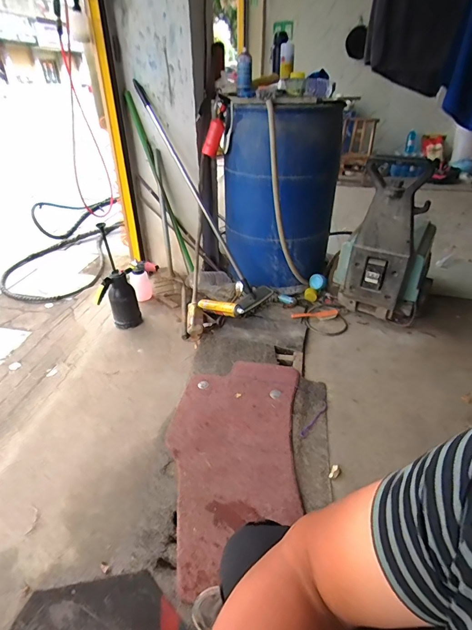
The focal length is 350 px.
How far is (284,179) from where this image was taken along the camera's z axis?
5.098 ft

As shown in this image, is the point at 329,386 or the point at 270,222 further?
the point at 270,222

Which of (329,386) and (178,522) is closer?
(178,522)

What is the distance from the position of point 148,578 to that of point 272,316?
3.895 feet

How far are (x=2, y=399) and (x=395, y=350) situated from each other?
1.626 metres

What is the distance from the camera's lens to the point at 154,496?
3.339ft

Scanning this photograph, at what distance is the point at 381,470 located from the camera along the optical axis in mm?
1069

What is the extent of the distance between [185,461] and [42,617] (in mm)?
469

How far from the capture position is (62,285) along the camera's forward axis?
7.182 ft

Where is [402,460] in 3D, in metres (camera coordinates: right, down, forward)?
(0.515, 0.449, 1.080)

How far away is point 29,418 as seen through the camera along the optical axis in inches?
49.24

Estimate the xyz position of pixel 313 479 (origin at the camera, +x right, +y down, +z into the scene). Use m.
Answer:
(0.234, 0.491, 1.047)

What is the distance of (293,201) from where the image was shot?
5.369ft

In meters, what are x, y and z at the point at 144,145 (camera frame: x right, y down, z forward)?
(-0.449, -0.835, 1.722)

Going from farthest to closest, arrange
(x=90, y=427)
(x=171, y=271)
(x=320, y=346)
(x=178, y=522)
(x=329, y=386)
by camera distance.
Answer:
(x=171, y=271) → (x=320, y=346) → (x=329, y=386) → (x=90, y=427) → (x=178, y=522)

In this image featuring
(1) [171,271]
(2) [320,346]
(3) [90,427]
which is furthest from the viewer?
(1) [171,271]

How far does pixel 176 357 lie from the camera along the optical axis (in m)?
1.519

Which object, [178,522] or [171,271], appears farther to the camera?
[171,271]

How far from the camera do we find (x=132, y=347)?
1561 mm

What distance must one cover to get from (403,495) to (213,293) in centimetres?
167.4

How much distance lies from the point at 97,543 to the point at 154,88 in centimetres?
174.9

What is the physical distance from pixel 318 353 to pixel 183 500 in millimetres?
841

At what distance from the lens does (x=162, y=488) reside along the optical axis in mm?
1040
